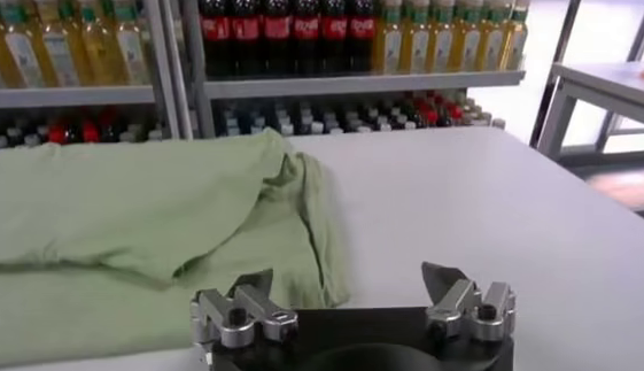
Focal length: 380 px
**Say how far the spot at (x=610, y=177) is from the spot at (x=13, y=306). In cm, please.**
approximately 250.3 cm

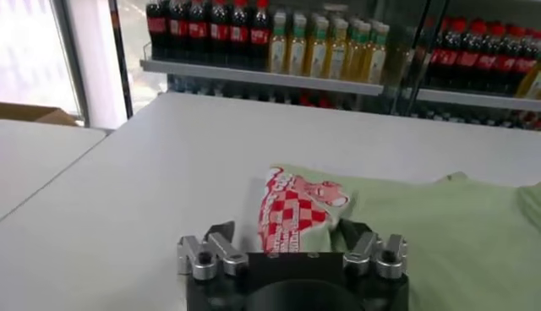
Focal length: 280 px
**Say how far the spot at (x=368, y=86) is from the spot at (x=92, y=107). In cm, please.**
approximately 167.7 cm

